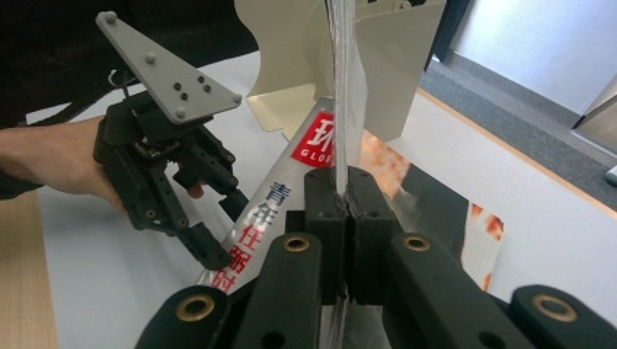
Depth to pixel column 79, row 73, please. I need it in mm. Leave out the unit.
965
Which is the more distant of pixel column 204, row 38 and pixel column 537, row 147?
pixel column 537, row 147
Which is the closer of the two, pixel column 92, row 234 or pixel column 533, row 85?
pixel column 92, row 234
